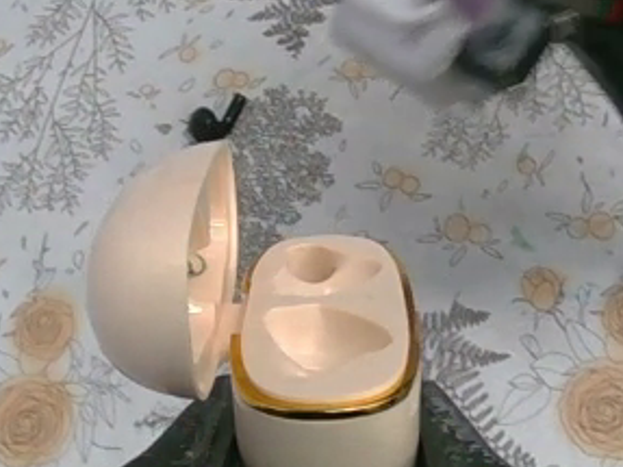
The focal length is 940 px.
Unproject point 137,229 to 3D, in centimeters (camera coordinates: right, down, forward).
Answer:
(-2.0, 0.0, 10.7)

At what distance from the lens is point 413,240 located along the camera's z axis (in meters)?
0.403

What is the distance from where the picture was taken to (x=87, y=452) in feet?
1.246

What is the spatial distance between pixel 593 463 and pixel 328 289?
0.880ft

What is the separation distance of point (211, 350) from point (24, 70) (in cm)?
38.6

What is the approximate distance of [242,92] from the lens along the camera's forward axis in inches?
17.45

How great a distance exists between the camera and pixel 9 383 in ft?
1.300

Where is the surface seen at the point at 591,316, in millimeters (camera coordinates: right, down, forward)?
(115, 34, 380)

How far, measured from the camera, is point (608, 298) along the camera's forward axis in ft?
1.252

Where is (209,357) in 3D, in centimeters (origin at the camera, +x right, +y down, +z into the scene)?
(-1.2, 1.4, 10.8)

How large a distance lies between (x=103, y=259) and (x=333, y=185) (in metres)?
0.314

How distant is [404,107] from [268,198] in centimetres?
7.6

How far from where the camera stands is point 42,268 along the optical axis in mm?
416

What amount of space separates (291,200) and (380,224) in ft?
0.135

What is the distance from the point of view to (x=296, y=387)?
0.333 feet

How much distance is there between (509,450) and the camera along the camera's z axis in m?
0.361

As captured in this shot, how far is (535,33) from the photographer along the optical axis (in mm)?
217

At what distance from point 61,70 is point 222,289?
1.205 ft
